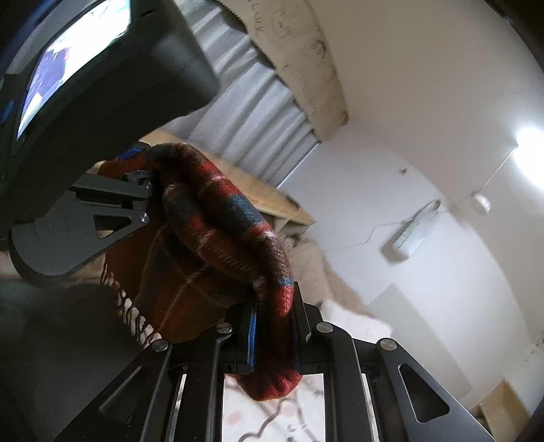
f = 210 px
- Could you figure out which of the spot at pixel (207, 273) and the spot at pixel (292, 232) is farther away?
- the spot at pixel (292, 232)
- Tell me how far into the scene the spot at pixel (387, 81) sits, measured from the camera.
- 535 mm
- Depth reading at the spot at pixel (421, 202)?
- 965 mm
- Range to the spot at pixel (308, 172)?
- 1296 mm
- Please compute the straight-line distance between the spot at pixel (308, 172) and the spot at pixel (387, 81).
- 805 mm
- For this image, determine the depth of the spot at pixel (434, 272).
- 914 mm
- In three-dimensional space, how far apart are the spot at pixel (434, 272) and the spot at pixel (207, 273)?
- 1250 mm
